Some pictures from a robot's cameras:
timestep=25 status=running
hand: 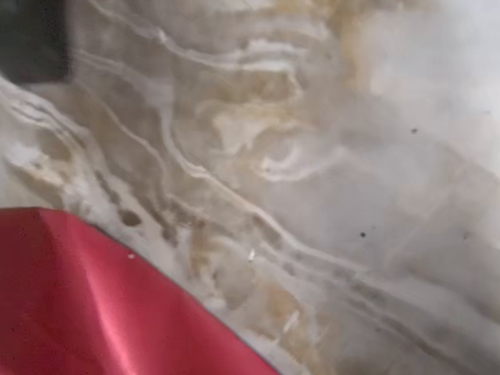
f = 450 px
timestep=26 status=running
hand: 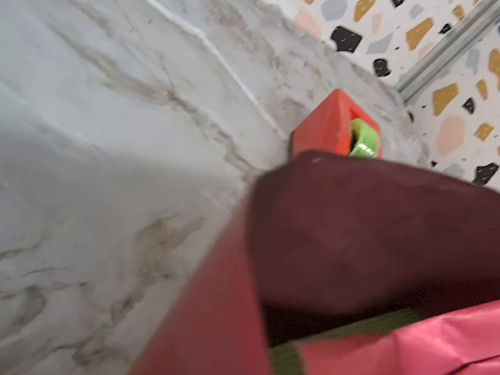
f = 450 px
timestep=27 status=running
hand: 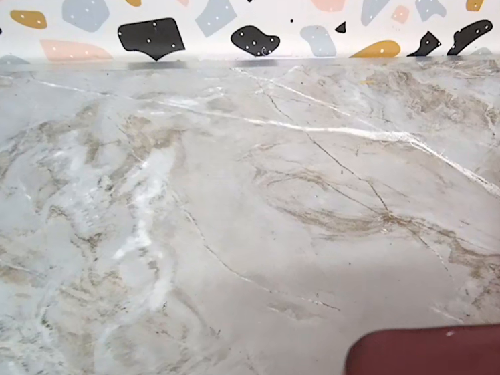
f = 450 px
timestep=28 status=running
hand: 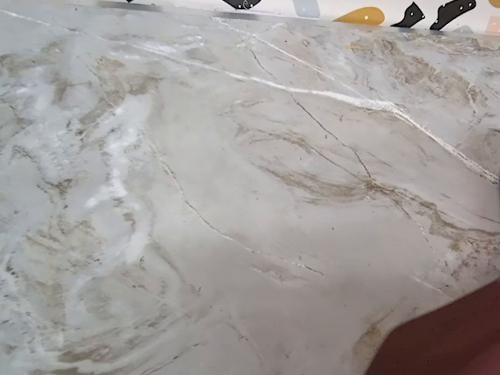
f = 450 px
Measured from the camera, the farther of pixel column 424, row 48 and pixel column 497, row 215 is pixel column 424, row 48.
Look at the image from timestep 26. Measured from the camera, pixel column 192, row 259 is 29.0 centimeters away.
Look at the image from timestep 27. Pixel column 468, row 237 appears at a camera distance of 31.8 centimeters.
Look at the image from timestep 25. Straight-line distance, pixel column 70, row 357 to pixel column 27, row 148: 8.0 centimeters.
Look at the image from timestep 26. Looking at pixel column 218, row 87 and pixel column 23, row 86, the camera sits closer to pixel column 23, row 86.
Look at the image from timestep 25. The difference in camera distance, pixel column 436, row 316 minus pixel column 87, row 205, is -7.5 centimeters.
